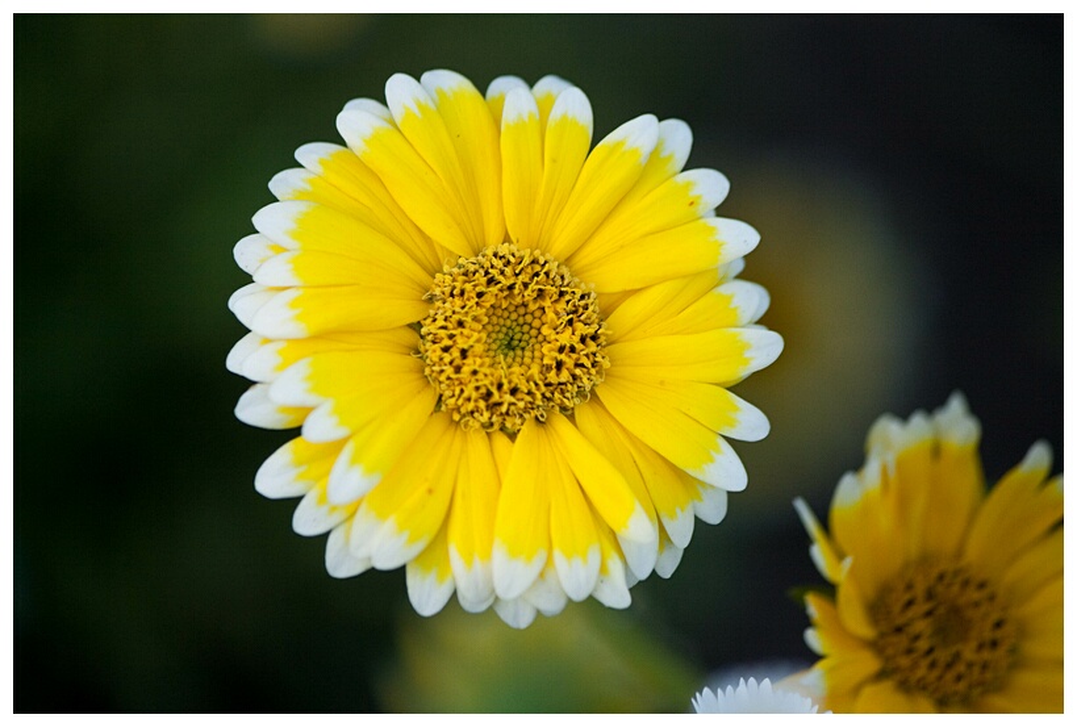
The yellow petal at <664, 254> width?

0.4 centimetres

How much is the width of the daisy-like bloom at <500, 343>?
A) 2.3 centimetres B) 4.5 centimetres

B

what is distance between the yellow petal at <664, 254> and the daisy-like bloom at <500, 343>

1.5 centimetres

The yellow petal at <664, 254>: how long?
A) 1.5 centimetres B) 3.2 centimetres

A

